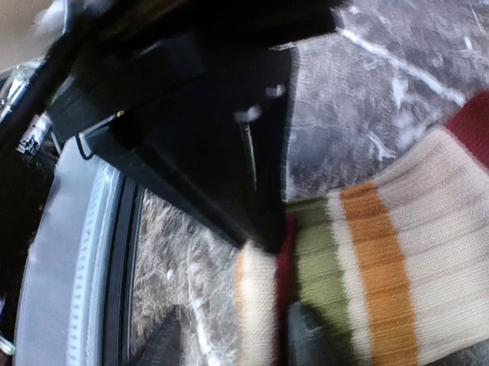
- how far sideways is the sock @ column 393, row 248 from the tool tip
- Close to 5.5 cm to the right.
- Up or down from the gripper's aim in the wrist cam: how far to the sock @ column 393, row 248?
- It's 3.2 cm up.
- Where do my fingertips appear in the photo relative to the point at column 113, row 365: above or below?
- The fingertips appear above the point at column 113, row 365 in the photo.
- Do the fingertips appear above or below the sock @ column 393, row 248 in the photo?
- In the photo, the fingertips are below the sock @ column 393, row 248.
